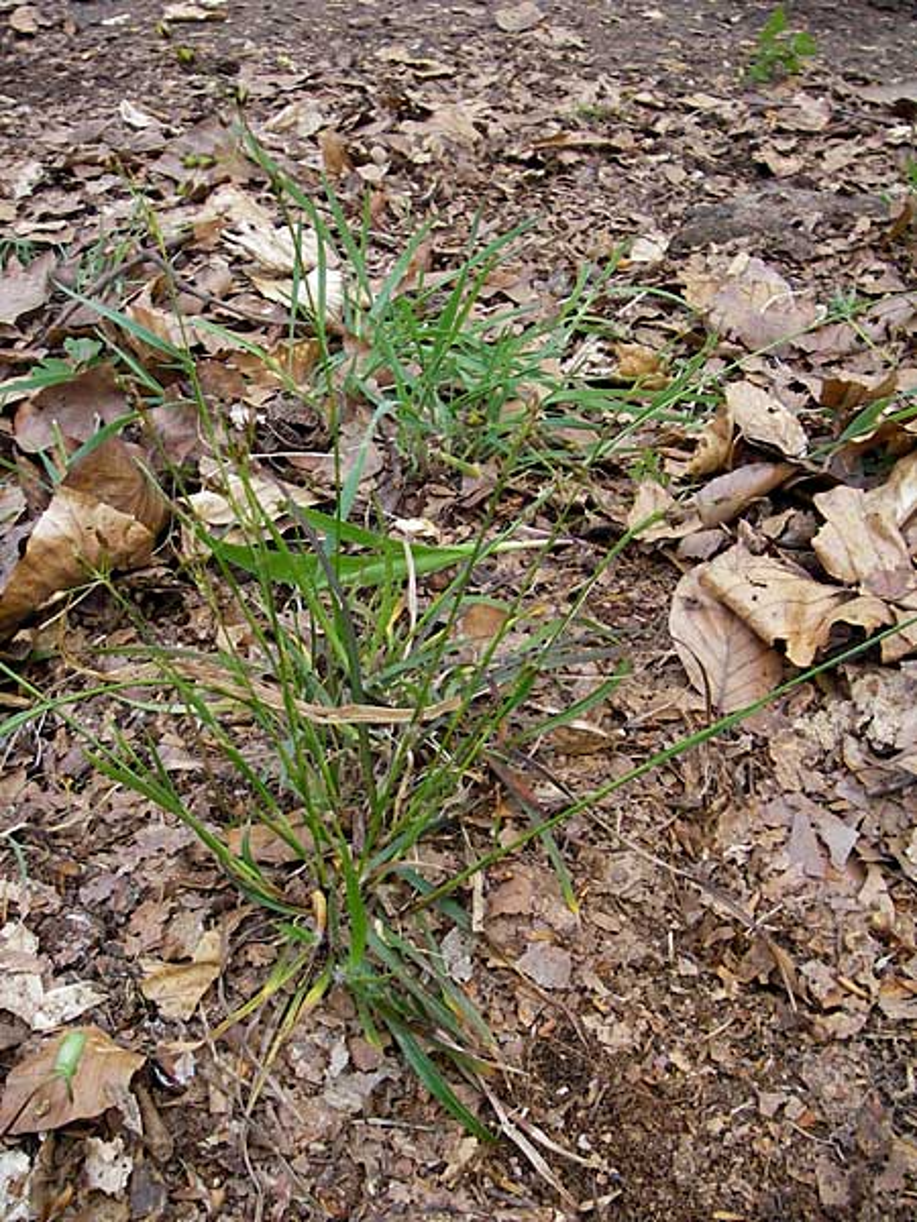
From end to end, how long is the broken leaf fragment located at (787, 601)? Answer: around 8.0 cm
